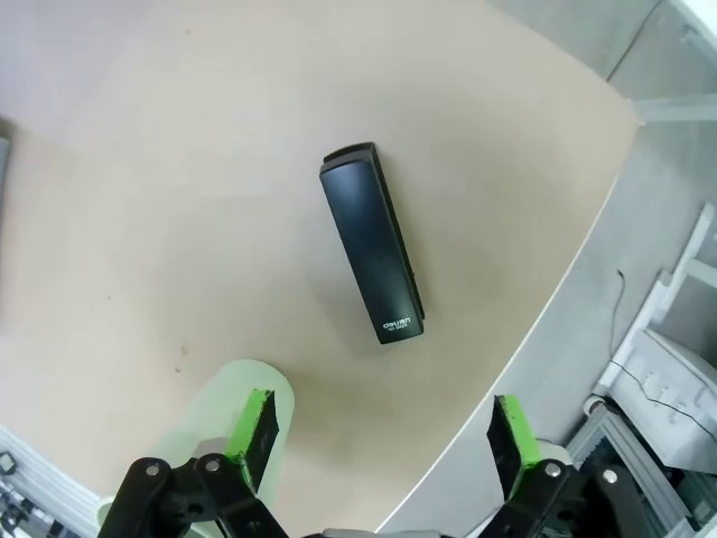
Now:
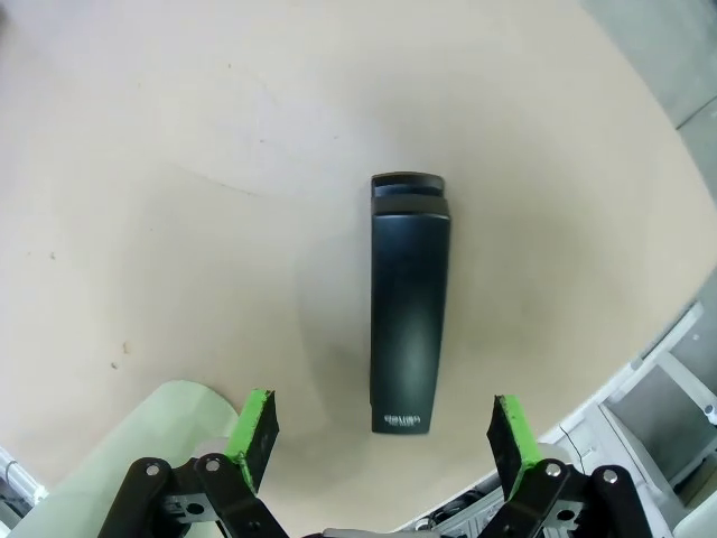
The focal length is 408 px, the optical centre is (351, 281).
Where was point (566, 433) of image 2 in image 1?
[621, 366]
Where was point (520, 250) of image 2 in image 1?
[450, 175]
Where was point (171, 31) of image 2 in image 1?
[156, 104]
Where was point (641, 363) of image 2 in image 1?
[671, 278]
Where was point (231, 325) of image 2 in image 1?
[259, 304]
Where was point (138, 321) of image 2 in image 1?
[189, 326]
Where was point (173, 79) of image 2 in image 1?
[167, 137]
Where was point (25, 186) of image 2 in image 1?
[72, 253]
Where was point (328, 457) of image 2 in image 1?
[365, 395]
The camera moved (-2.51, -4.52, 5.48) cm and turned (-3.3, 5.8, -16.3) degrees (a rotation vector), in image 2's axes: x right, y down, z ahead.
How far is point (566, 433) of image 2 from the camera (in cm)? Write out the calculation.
Match in image 1: (621, 366)
Lens distortion: too large to triangulate
Depth by eye ≈ 86.4 cm
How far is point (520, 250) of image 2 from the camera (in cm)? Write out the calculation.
Match in image 1: (450, 175)
Lens distortion: too large to triangulate
Depth by eye ≈ 17.4 cm
